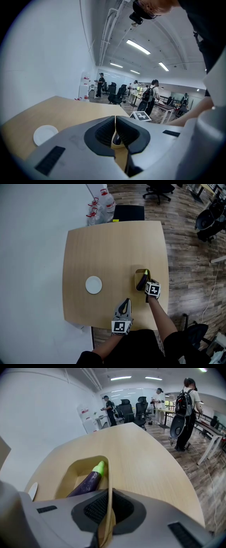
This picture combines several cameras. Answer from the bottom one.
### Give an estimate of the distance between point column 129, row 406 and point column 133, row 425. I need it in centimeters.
161.5 cm

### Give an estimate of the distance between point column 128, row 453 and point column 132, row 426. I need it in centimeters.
29.3 cm

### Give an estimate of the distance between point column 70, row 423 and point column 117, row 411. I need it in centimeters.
341.0 cm

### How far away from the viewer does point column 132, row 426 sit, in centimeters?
38.3 cm

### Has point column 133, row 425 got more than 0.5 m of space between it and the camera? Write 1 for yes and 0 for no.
0

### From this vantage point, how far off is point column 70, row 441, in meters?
0.525 m

